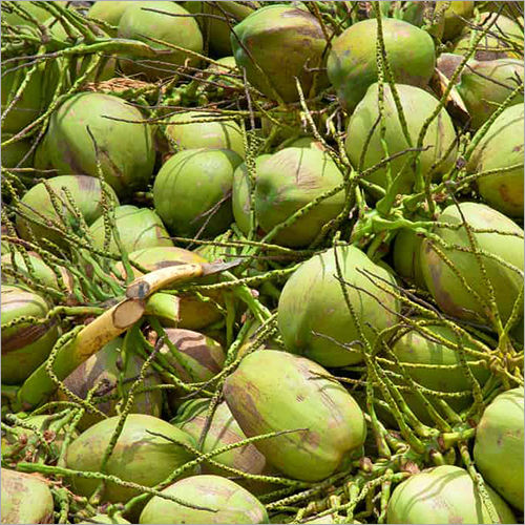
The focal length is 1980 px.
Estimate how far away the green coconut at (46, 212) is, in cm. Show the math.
Endpoints: (17, 214), (101, 214)
Real size ≈ 14.0 cm
Size in the image = 101 - 17 = 84 px
Depth = focal length × real size / size in the image = 1980 × 14.0 / 84 = 330.0 cm
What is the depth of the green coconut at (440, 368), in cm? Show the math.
Endpoints: (427, 324), (466, 409)
Real size ≈ 13.4 cm
Size in the image = √((466 - 427)² + (409 - 324)²) = 94 px
Depth = focal length × real size / size in the image = 1980 × 13.4 / 94 = 282.3 cm
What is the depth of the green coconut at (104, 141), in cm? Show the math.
Endpoints: (46, 143), (155, 143)
Real size ≈ 18.5 cm
Size in the image = 155 - 46 = 109 px
Depth = focal length × real size / size in the image = 1980 × 18.5 / 109 = 336.1 cm
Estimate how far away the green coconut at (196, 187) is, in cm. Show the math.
Endpoints: (193, 148), (193, 237)
Real size ≈ 14.6 cm
Size in the image = 237 - 148 = 89 px
Depth = focal length × real size / size in the image = 1980 × 14.6 / 89 = 324.8 cm
